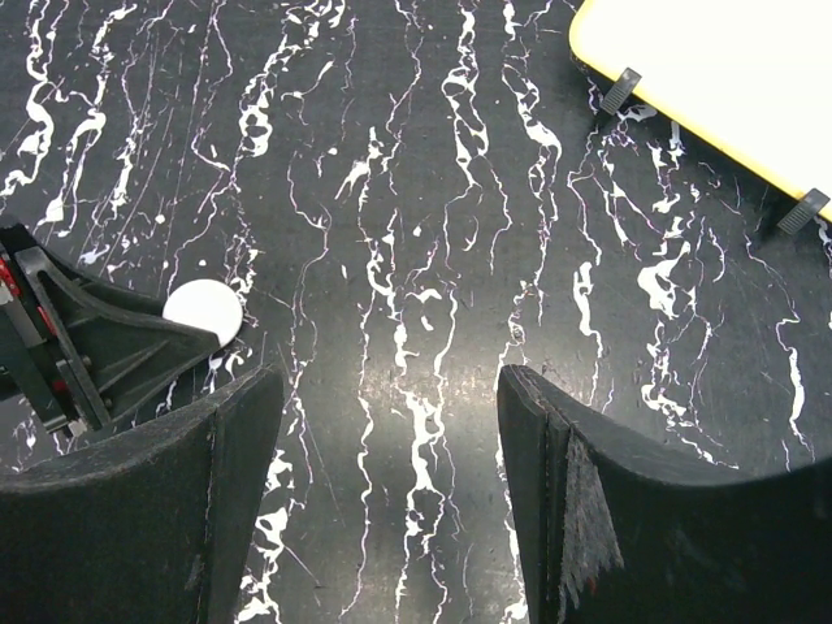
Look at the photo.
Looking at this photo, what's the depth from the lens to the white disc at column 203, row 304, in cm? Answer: 33.2
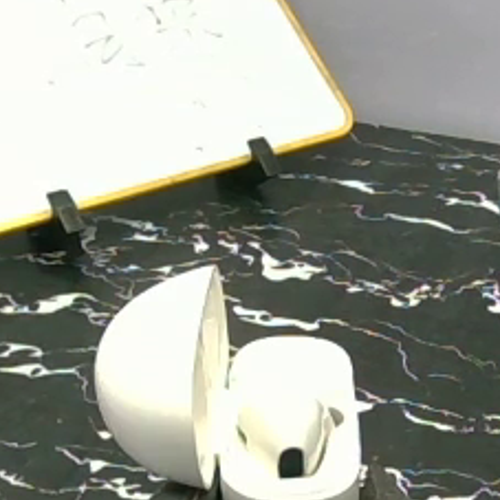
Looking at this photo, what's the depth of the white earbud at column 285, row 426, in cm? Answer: 12.8
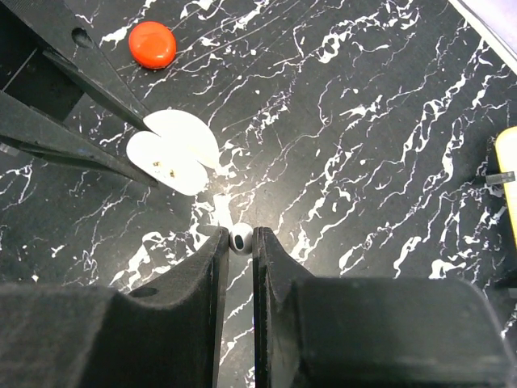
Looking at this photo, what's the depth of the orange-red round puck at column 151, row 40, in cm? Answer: 33.7
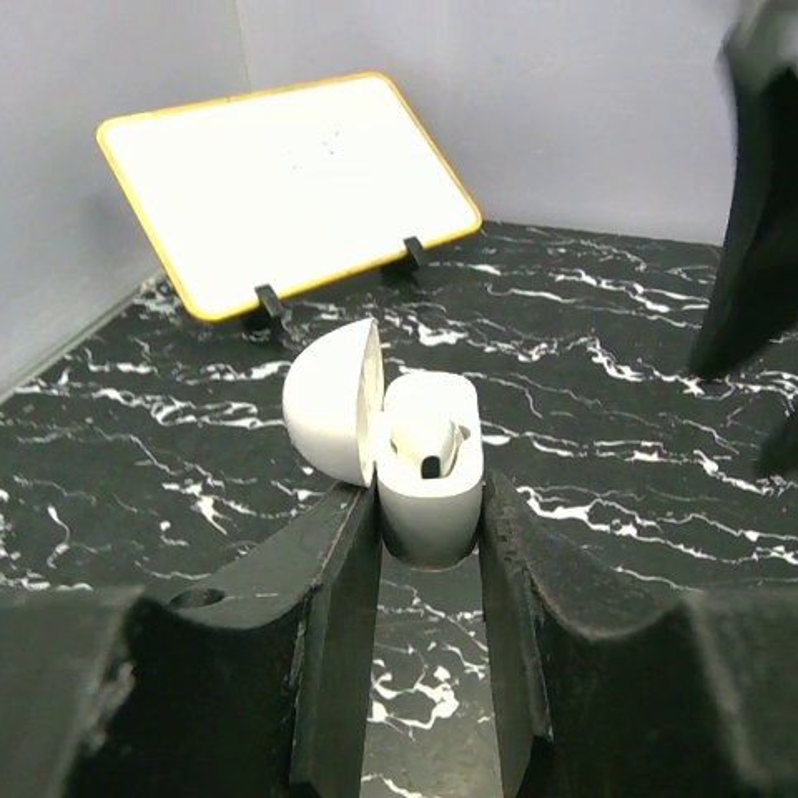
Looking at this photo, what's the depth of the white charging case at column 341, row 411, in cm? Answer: 11.7
